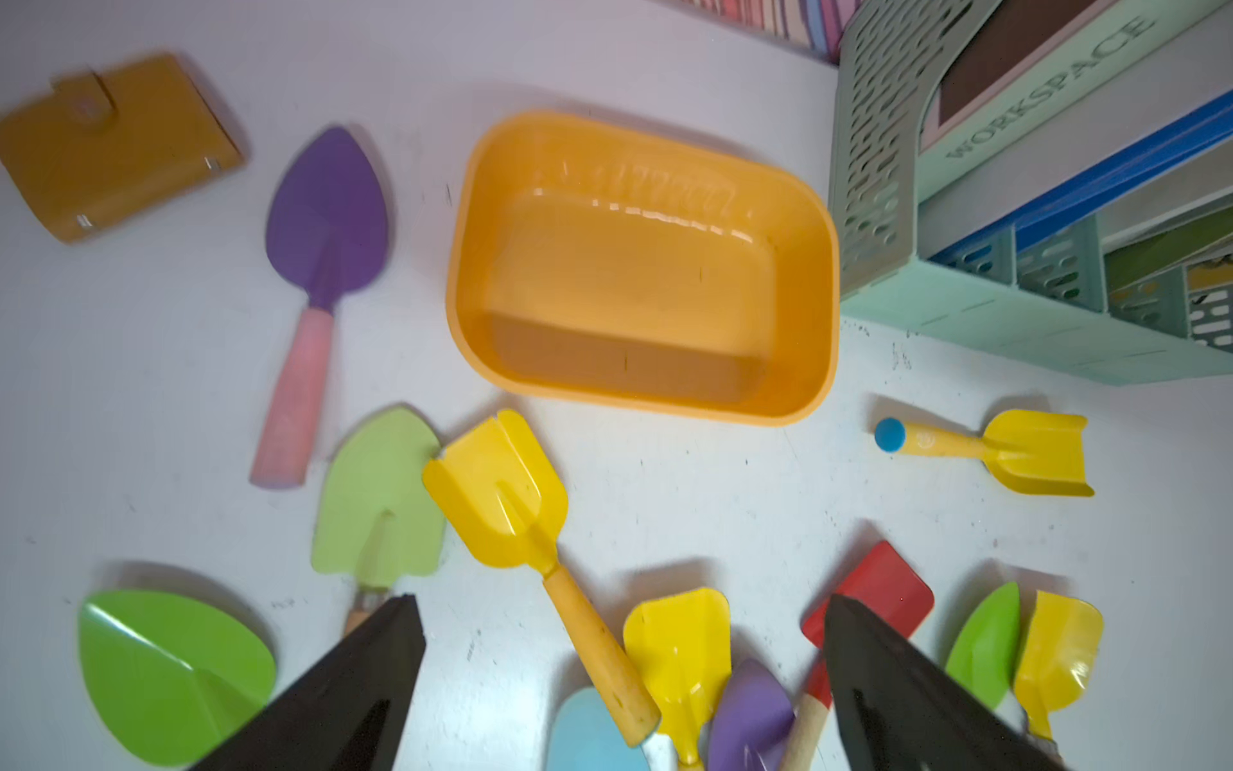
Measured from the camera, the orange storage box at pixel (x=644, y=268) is 0.33 meters away.
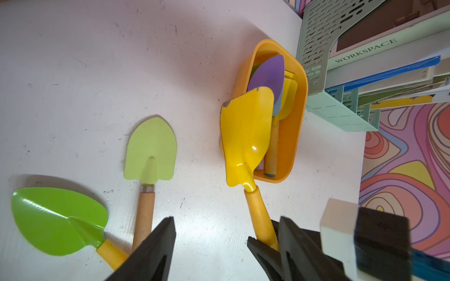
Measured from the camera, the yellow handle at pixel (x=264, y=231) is 0.18 meters away.
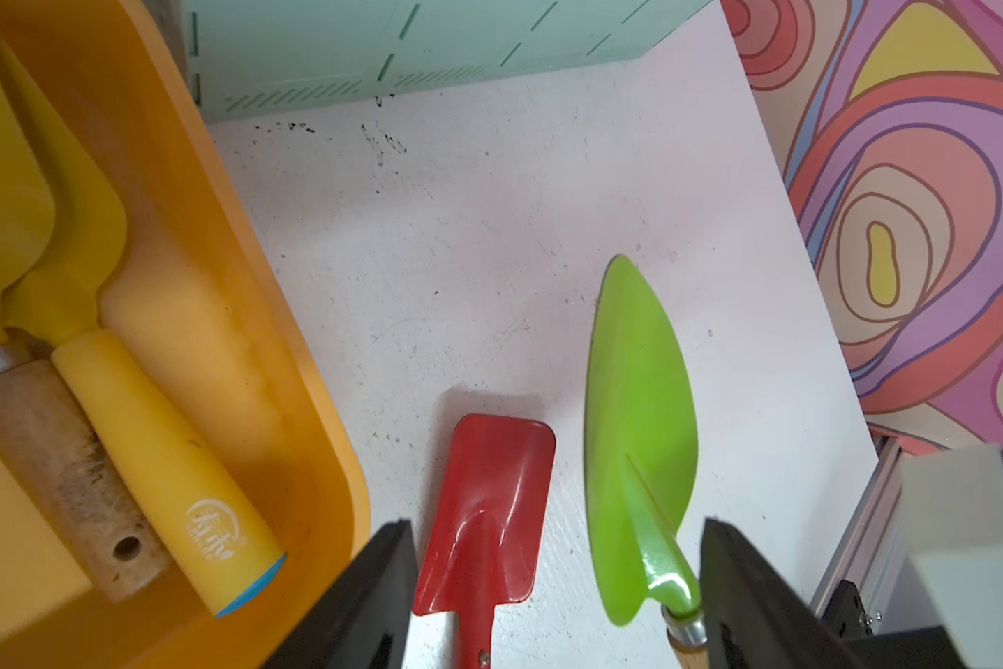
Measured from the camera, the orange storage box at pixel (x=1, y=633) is 0.15 meters away.
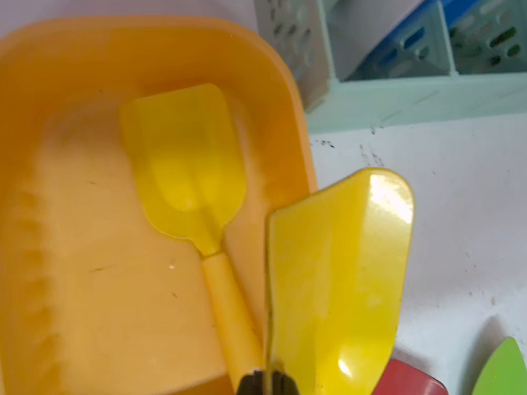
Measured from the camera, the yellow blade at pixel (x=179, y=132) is 0.21 meters away.
